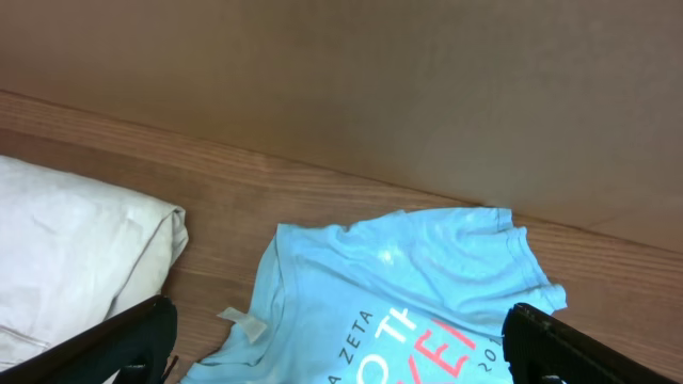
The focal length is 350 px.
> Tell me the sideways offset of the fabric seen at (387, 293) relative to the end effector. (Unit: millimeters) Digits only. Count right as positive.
53
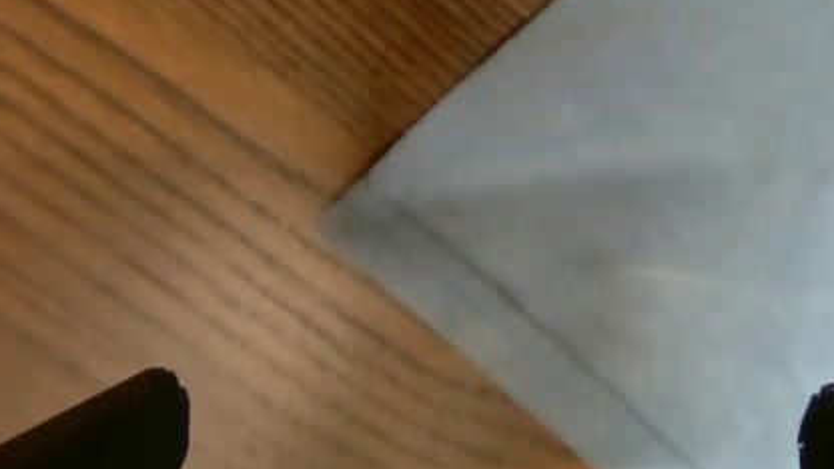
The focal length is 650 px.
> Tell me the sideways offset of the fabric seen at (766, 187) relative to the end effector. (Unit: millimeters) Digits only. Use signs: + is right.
57
